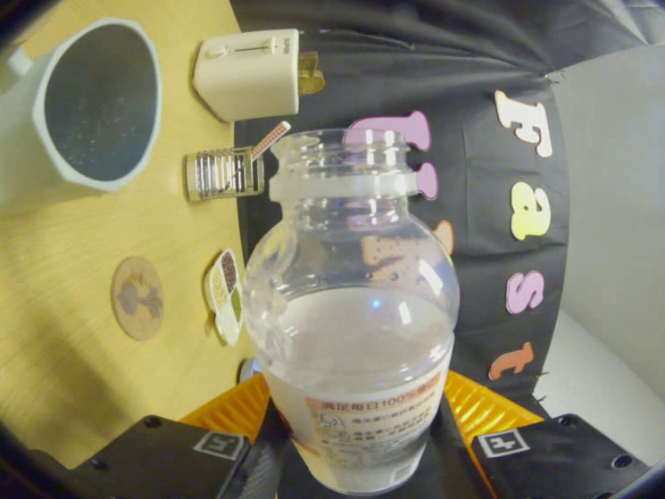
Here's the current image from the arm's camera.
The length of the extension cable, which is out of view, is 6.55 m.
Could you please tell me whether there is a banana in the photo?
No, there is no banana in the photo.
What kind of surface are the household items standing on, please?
A light wooden tabletop
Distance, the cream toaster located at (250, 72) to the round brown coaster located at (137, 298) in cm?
34.2
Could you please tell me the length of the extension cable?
The extension cable is 6.55 m long.
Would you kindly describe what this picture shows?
A gripper holds a clear plastic bottle in front of a light wooden surface with a toaster, a cup and other small items, beside a black backdrop decorated with colourful letters.
